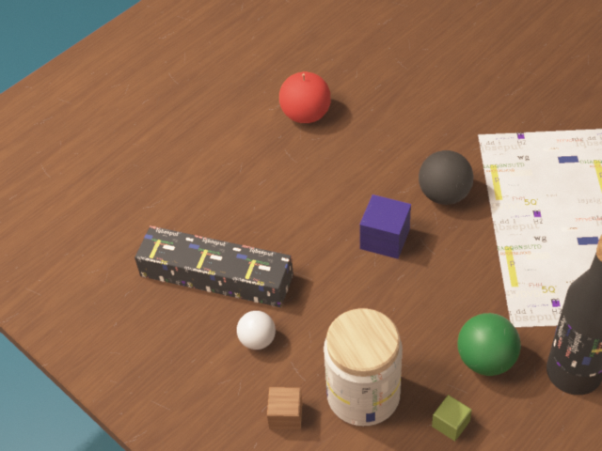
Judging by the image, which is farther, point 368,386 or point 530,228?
point 530,228

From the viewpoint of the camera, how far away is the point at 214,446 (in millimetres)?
1037

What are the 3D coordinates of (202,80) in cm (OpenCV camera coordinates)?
(-13.8, -20.4, 138.4)

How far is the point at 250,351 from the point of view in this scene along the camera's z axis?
110.6cm

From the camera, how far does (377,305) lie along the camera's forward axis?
44.69 inches

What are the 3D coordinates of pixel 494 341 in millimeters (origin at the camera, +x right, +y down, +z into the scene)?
(201, 121, 1025)

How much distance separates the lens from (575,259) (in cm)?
116.0

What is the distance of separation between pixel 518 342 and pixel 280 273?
0.900ft

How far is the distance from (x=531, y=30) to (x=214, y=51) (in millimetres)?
456

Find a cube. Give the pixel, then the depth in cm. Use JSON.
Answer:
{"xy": [451, 417], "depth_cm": 101.1}

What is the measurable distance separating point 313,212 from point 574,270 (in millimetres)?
320

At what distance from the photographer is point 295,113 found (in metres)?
1.28

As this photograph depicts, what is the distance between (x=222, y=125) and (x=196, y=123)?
0.120 feet

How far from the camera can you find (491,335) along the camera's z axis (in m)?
1.03

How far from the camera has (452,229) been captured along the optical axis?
3.929 ft

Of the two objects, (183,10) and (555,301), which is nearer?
(555,301)

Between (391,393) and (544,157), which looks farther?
(544,157)

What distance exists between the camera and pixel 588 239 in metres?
1.18
